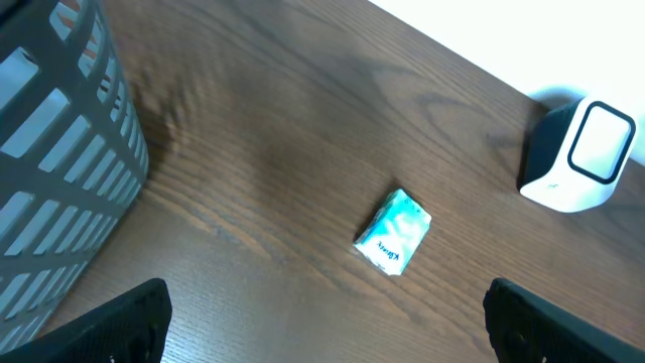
end effector to the grey slatted basket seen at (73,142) axial = 10cm
lateral correction for the thin mint-green packet = right
the thin mint-green packet offset from the jaw tips along pointing direction = 20cm
Image-frame vertical shift to point the fingers at the grey slatted basket = up
the grey slatted basket L-R distance from jaws = 14cm left
